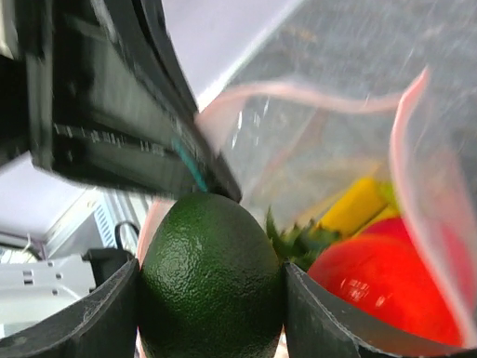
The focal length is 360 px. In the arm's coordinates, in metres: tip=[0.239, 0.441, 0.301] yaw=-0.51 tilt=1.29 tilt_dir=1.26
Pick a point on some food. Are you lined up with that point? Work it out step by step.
Food: pixel (212, 297)
Going straight down, the gripper lands at: (213, 270)
Offset right in the picture ~ 0.015 m
Offset up in the picture ~ -0.015 m
Picture right, in the arm's axes = (cos(yaw), sin(yaw)) = (cos(-0.51), sin(-0.51)) = (0.873, -0.488)
Picture up, in the arm's axes = (-sin(yaw), cos(yaw)) = (0.488, 0.873)
Move = offset right * picture right + offset up * picture up = 0.015 * (0.873, -0.488) + (-0.015) * (0.488, 0.873) = (0.006, -0.020) m
New position = tip + move = (0.239, 0.441) + (0.006, -0.020) = (0.245, 0.421) m
Length of the move = sqrt(0.006**2 + (-0.020)**2) = 0.021 m
Lined up (within 0.02 m)? 0.021 >= 0.02, so no
